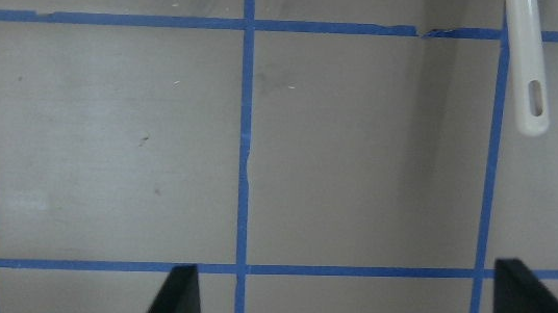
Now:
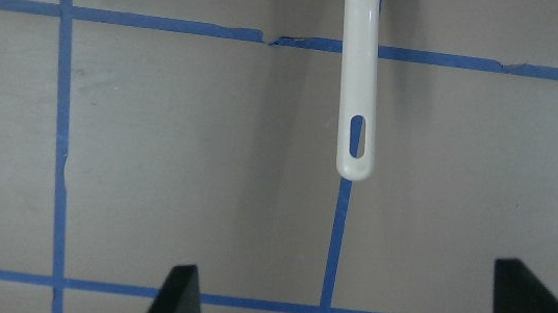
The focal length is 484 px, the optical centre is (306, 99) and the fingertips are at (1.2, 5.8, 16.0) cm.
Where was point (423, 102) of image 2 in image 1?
[555, 74]
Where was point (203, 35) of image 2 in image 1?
[366, 35]
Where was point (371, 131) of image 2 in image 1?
[544, 93]
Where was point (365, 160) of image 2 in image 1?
[544, 117]
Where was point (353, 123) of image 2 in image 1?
[531, 87]
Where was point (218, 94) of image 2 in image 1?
[379, 84]
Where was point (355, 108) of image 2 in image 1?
[530, 75]
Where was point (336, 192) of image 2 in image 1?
[485, 163]
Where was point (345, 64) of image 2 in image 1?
[516, 41]
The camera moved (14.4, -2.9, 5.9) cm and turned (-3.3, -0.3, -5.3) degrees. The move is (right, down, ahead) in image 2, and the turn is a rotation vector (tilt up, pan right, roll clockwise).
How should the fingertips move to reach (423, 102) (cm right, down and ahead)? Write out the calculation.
Same point in image 1: (555, 74)
Lens distortion: small
Corrected for the turn = (555, 74) rotated by (3.3, 0.3, 5.3) degrees = (562, 69)
Disparity in x = 562 - 423 = 139 px
Pixels from centre = 562 - 306 = 256 px
Depth = (focal length * move right - pixels from centre * move ahead) / disparity = (484 * 14.4 - 256 * 5.9) / 139 = (6969.6 - 1510.4) / 139 = 5459.2 / 139 = 39.3 cm
Right of the camera = (x - centre x) * depth / focal length = (423 - 306) * 39.3 / 484 = 9.5 cm
Down from the camera = (y - centre y) * depth / focal length = (102 - 99) * 39.3 / 484 = 0.2 cm
Offset = (right, down, depth) - fingertips = (9.5, 0.2, 39.3) - (1.2, 5.8, 16.0) = (8.3, -5.6, 23.3) cm
Between the fingers? no
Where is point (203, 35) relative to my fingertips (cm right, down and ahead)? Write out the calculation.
Same point in image 1: (366, 35)
Lens distortion: small
Corrected for the turn = (366, 35) rotated by (3.3, 0.3, 5.3) degrees = (376, 12)
Disparity in x = 376 - 203 = 173 px
Pixels from centre = 376 - 306 = 70 px
Depth = (focal length * move right - pixels from centre * move ahead) / disparity = (484 * 14.4 - 70 * 5.9) / 173 = (6969.6 - 413) / 173 = 6556.6 / 173 = 37.9 cm
Right of the camera = (x - centre x) * depth / focal length = (203 - 306) * 37.9 / 484 = -8.1 cm
Down from the camera = (y - centre y) * depth / focal length = (35 - 99) * 37.9 / 484 = -5.0 cm
Offset = (right, down, depth) - fingertips = (-8.1, -5.0, 37.9) - (1.2, 5.8, 16.0) = (-9.3, -10.8, 21.9) cm
Between the fingers? no
